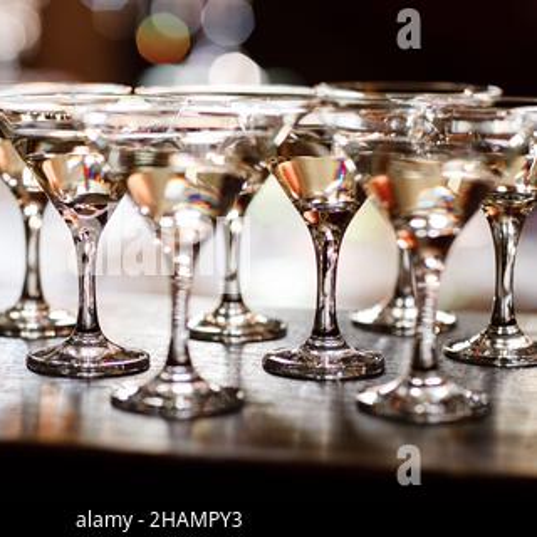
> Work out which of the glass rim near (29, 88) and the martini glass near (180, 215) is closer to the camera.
martini glass
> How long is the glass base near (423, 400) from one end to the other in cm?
6.0
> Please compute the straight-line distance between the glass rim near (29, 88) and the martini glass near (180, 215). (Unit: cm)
30.2
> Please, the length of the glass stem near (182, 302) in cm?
5.7
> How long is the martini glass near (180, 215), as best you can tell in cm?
14.1
